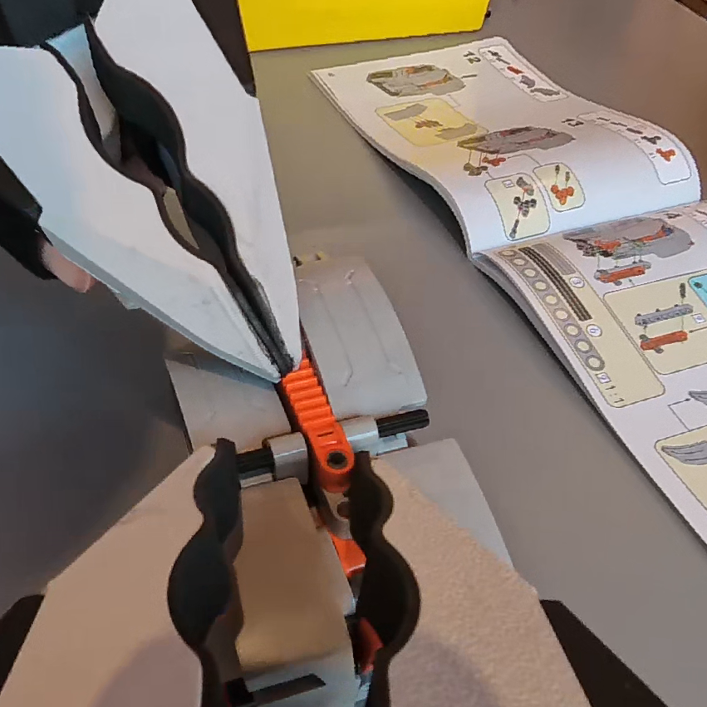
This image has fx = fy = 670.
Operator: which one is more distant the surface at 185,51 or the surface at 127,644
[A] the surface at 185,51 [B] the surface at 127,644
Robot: [A]
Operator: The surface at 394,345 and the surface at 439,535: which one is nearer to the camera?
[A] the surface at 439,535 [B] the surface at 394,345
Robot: [A]
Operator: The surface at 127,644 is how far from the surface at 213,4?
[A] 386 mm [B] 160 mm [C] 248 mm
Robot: [B]
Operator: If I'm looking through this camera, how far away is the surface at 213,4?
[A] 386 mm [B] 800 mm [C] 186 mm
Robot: [C]
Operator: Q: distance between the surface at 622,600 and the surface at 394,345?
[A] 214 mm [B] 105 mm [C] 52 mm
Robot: [B]
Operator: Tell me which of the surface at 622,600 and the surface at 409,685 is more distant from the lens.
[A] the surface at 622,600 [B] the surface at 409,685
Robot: [A]
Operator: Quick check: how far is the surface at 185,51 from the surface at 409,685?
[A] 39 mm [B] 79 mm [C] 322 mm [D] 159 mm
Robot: [D]
